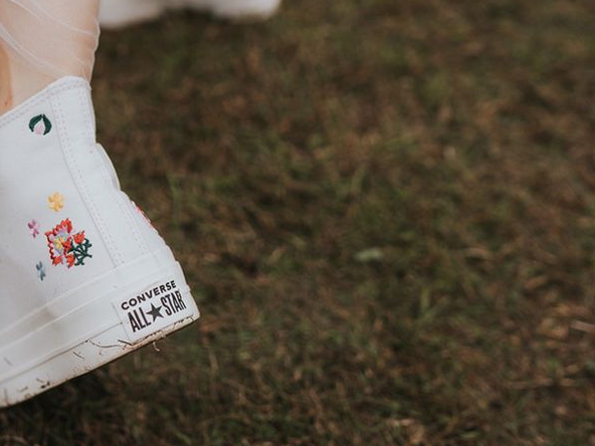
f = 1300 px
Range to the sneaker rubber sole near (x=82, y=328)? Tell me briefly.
Roughly 664 mm.
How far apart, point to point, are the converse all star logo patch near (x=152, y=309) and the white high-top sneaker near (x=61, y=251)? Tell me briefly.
Around 56 mm, point to point.
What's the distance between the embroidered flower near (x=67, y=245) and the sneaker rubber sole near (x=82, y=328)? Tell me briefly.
I'd say 43 mm.
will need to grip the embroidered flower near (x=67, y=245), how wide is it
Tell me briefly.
It measures about 24 mm.
